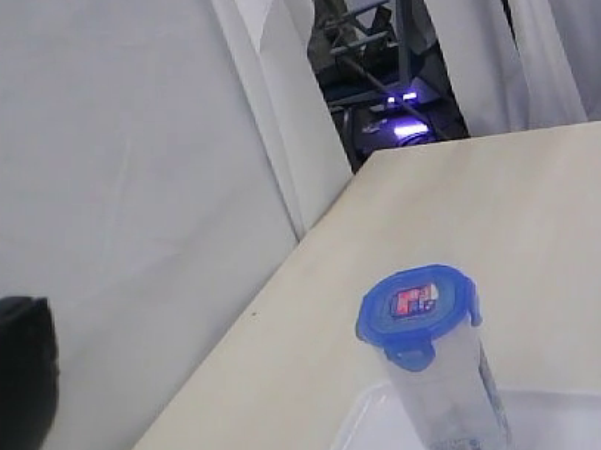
From this vantage point, how far off is the spot at pixel 129,34? A rough figure will do. Don't use digits. Answer: Eight hundred forty-three millimetres.
the depth at the spot at pixel 152,396? A rough figure will do. Don't use digits. Answer: Eight hundred fifty-three millimetres.
Which is farther out, the spot at pixel 46,195 or the spot at pixel 208,317? Answer: The spot at pixel 208,317.
Compute the depth of the spot at pixel 114,406 in camera coordinates. A rough figure will do. Don't use digits. Answer: Eight hundred eleven millimetres.
Guess how far the spot at pixel 519,312 is from the lens. A rough figure will do. Don't use digits. Answer: Seven hundred forty-two millimetres.
I want to know how far the spot at pixel 468,261 is from the camera. A rough figure will do. Don't use digits. Answer: Eight hundred fifty-six millimetres.
